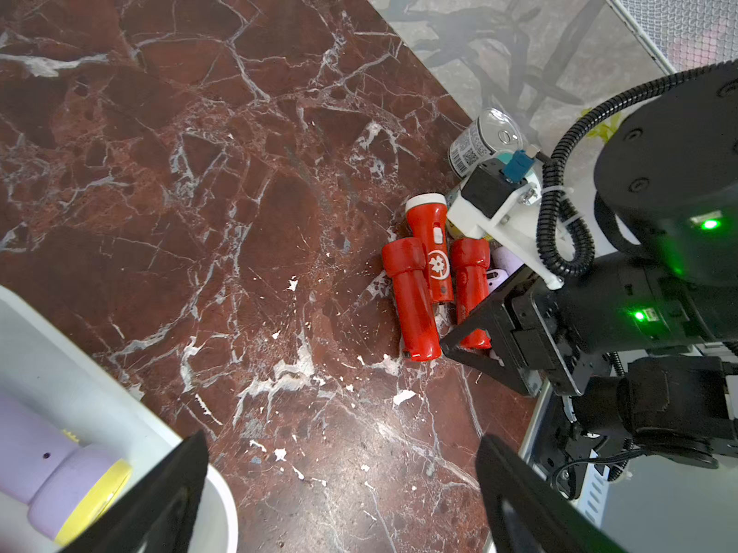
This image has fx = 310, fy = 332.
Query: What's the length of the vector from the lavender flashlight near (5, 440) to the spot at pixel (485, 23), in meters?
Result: 0.70
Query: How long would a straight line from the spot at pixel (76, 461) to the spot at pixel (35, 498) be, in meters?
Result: 0.02
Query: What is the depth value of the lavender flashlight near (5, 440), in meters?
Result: 0.16
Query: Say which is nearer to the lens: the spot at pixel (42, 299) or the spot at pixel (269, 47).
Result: spot at pixel (42, 299)
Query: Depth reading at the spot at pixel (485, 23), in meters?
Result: 0.50
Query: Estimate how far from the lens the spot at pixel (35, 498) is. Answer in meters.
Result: 0.16
